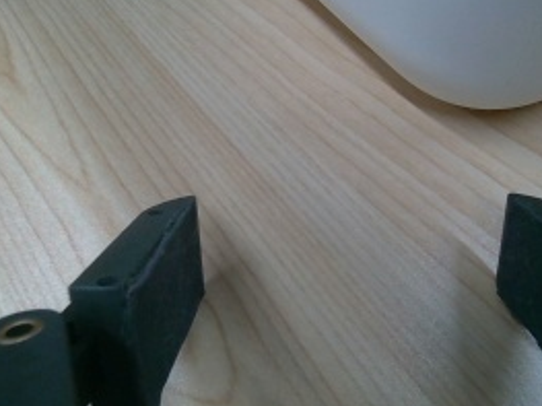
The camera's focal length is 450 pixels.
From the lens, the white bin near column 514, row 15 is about 0.09 m away.
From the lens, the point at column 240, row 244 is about 0.11 m away.
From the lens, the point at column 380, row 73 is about 0.14 m away.
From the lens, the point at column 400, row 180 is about 0.12 m away.
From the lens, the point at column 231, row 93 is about 0.14 m away.
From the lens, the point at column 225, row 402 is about 0.10 m away.
